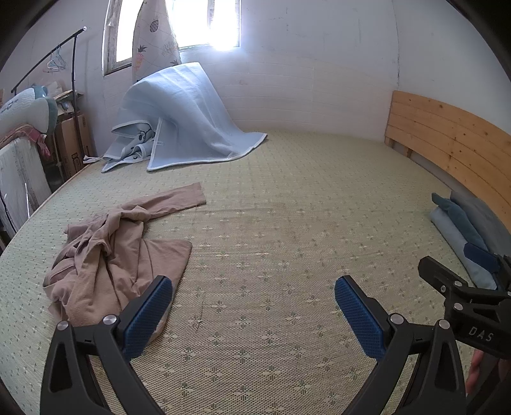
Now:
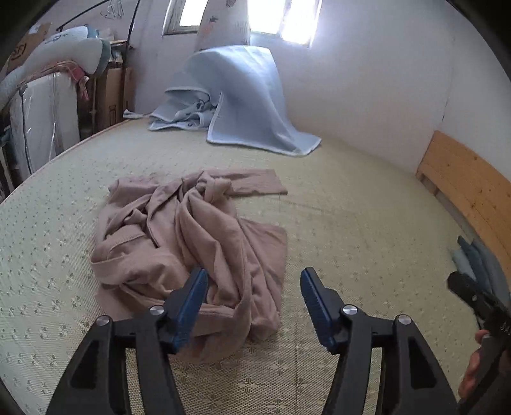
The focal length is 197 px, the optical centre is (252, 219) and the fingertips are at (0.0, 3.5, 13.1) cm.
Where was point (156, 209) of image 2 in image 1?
[82, 245]
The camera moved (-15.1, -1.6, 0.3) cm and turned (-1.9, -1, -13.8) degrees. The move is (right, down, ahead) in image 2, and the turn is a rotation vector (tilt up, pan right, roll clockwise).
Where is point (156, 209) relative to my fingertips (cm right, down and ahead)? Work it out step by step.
In image 1: (82, 245)
Lens distortion: too large to triangulate
Depth ≈ 25.6 cm
Right of the camera ≈ -13.6 cm
Down from the camera ≈ -1.4 cm
Offset = (right, down, depth) − fingertips = (-13.6, -1.4, 25.6) − (0.0, 3.5, 13.1) = (-13.6, -4.9, 12.5) cm
If I closed now, would that point be between the fingertips? no
